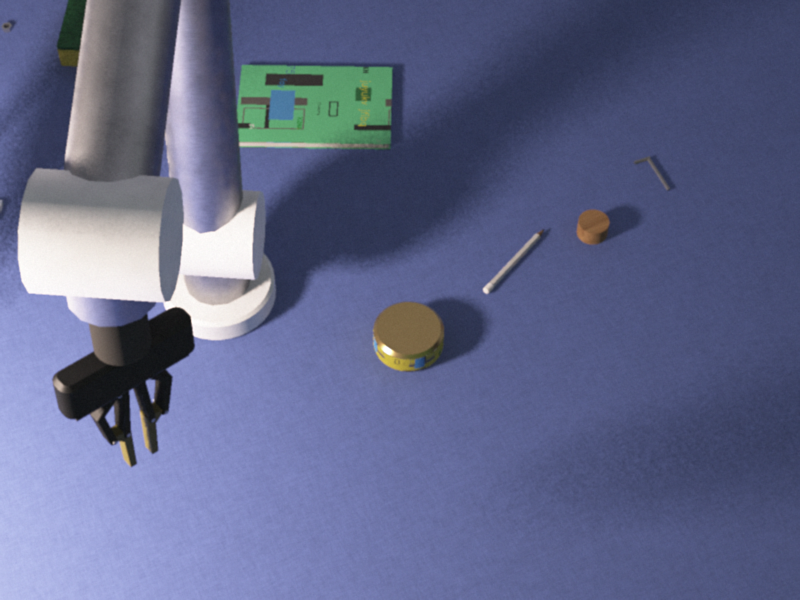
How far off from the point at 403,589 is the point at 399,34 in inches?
33.75

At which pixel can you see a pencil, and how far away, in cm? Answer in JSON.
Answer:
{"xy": [512, 262], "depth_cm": 198.5}

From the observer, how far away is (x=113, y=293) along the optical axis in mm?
1297

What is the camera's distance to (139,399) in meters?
1.49

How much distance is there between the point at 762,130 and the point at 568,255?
349 millimetres

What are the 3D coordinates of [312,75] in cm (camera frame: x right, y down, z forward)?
(-12.0, -30.9, 217.1)

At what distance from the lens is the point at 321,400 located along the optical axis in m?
1.87

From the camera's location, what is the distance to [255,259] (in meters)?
1.84

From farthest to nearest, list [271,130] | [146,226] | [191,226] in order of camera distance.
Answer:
1. [271,130]
2. [191,226]
3. [146,226]

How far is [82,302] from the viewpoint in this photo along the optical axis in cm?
132.8

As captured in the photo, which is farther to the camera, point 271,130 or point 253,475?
point 271,130

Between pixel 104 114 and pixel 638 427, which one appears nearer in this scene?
pixel 104 114

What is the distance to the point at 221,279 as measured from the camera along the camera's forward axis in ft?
6.14

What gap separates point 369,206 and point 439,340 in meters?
0.25

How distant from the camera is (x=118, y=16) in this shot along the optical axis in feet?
4.36

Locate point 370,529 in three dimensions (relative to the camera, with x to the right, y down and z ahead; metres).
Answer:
(-0.033, 0.257, 1.772)

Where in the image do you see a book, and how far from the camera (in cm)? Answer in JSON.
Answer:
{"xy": [315, 107], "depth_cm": 213.6}

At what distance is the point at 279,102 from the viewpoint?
7.024ft

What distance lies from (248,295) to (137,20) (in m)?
0.64
